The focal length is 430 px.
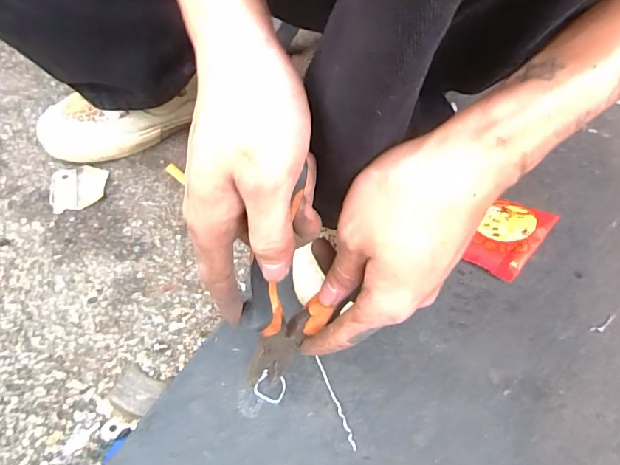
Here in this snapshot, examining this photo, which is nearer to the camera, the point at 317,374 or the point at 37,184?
the point at 317,374

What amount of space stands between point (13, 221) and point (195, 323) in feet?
0.75

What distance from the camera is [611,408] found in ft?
1.01

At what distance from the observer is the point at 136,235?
1.382 feet

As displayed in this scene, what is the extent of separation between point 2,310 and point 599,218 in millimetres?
568

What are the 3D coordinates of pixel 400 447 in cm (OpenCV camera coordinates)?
(6.1, 14.5, 28.8)

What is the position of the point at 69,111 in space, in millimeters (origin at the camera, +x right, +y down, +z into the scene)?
(-259, -131, 461)

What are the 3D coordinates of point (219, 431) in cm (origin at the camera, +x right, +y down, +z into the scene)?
(-6.2, 13.6, 29.2)

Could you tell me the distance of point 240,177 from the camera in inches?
7.02

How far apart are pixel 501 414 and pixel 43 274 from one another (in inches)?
15.74

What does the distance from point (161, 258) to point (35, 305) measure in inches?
4.36

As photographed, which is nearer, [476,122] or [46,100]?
[476,122]

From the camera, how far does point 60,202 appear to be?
443mm

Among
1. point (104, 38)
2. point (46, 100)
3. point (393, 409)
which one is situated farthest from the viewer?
point (46, 100)

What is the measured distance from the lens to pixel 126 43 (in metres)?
0.37

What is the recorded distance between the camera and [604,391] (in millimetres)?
316

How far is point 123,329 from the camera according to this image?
0.36 metres

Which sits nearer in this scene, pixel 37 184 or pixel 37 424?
pixel 37 424

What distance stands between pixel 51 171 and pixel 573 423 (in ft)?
1.78

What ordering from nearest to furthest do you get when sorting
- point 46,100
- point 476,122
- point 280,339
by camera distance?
point 476,122
point 280,339
point 46,100

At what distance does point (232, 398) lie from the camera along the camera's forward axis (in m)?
0.31

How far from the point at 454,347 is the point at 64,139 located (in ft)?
1.45

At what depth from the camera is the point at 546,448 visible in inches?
11.39
